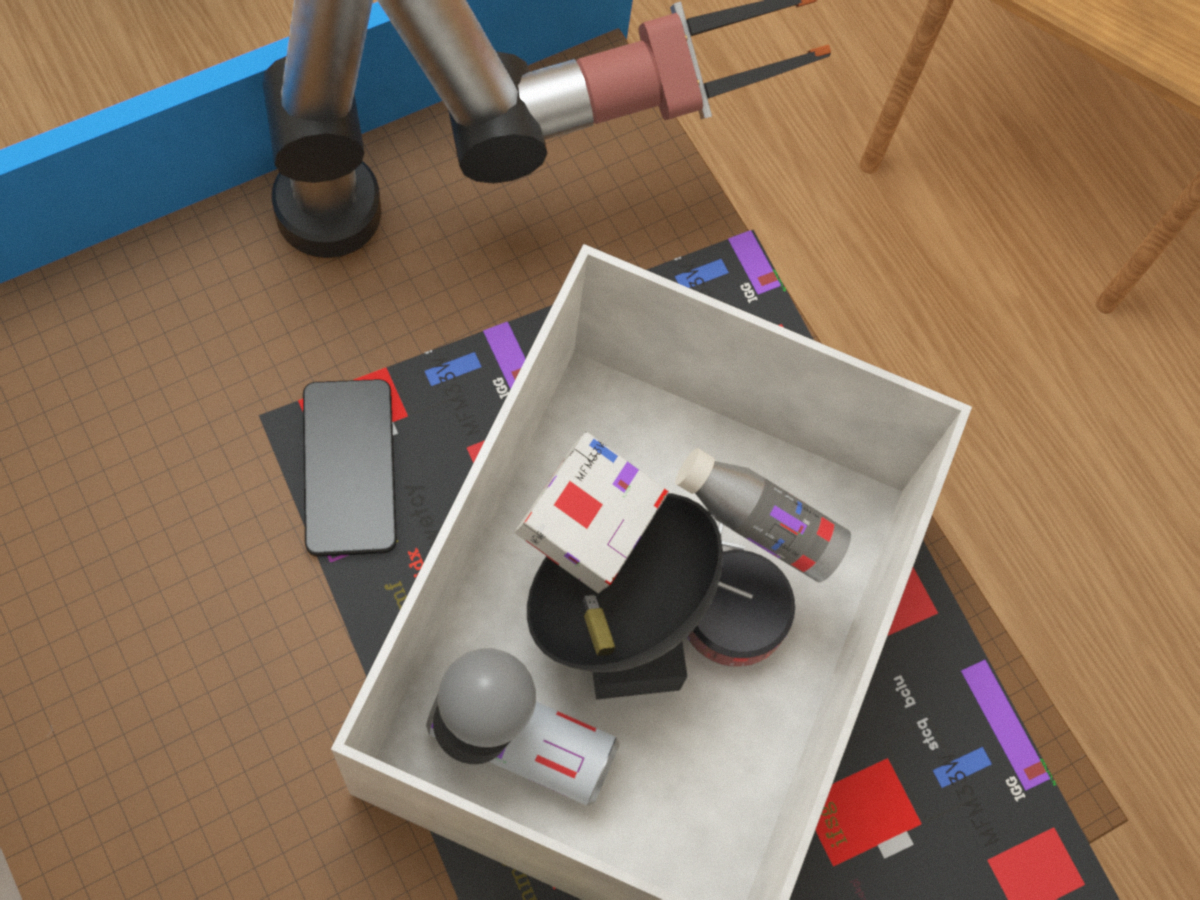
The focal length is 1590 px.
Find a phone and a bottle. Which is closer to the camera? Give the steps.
Phone: at (348, 468), depth ~ 124.6 cm
Bottle: at (766, 515), depth ~ 111.1 cm
Comparison: 111.1 < 124.6
Closer to the camera: bottle
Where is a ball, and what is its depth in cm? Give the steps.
Pixel: (487, 697)
Opposite edges: (487, 648), (487, 746)
Size in pixels = 746 - 648 = 98 px
Actual size ~ 6.5 cm
Distance = focal length * actual size / size in pixels = 1590 * 6.5 / 98 = 105.5 cm
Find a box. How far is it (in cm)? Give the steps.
Pixel: (592, 512)
Opposite edges: (558, 564), (627, 461)
Size in pixels = sqrt((627 - 558)**2 + (564 - 461)**2) = 124 px
Actual size ~ 9.0 cm
Distance = focal length * actual size / size in pixels = 1590 * 9.0 / 124 = 115.4 cm
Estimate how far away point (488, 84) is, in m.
1.14
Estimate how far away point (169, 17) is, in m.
2.26
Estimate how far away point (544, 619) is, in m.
1.15
